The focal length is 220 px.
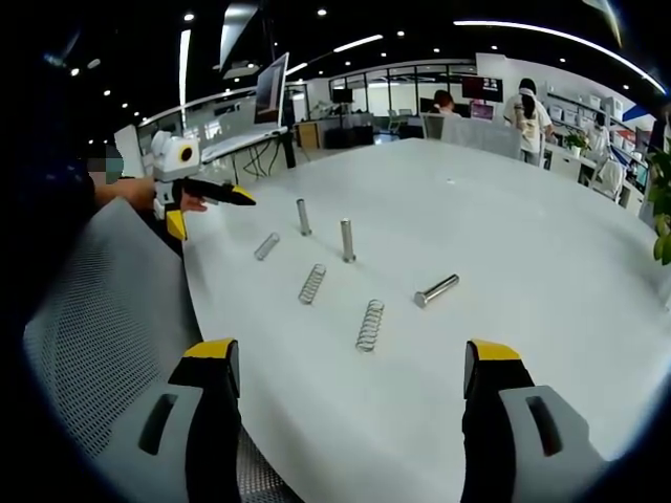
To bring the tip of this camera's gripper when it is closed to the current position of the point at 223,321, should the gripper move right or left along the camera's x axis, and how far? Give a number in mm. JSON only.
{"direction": "left", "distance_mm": 140}

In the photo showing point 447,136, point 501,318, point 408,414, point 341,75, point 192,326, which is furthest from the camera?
point 341,75

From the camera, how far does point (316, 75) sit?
15.684 feet

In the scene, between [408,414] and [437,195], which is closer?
[408,414]

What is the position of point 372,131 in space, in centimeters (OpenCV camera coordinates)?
(71.4, -289.6, 505.1)

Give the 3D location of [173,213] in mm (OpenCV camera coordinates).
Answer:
(-230, -45, 233)

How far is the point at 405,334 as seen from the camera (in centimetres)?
18.7

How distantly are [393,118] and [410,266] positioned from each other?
5.993m

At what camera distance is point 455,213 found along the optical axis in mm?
363

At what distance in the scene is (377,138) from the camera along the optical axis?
5.014 metres

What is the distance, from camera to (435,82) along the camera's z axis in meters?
4.129

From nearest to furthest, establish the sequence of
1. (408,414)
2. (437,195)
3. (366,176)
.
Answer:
(408,414), (437,195), (366,176)

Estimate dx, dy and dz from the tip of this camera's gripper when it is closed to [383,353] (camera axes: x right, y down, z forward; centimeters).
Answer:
(2.9, 3.0, 4.9)

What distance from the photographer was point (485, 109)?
7.840 ft

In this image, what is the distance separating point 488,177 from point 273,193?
23.88 inches

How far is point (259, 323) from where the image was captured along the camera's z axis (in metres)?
0.213

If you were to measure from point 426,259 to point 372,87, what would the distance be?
6306mm

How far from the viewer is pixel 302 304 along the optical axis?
0.759 ft

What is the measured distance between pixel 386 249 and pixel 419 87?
610.0cm

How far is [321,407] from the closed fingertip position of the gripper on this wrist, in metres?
0.067

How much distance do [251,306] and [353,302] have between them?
0.117m

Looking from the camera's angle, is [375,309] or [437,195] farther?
[437,195]

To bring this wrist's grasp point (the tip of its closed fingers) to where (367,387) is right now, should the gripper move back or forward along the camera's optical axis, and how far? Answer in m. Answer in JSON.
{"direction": "forward", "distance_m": 0.025}

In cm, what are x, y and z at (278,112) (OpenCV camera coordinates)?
(-19.0, -38.6, 53.8)

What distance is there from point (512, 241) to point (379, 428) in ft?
1.040

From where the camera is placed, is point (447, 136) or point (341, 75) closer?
point (447, 136)

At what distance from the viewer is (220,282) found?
10.76 inches
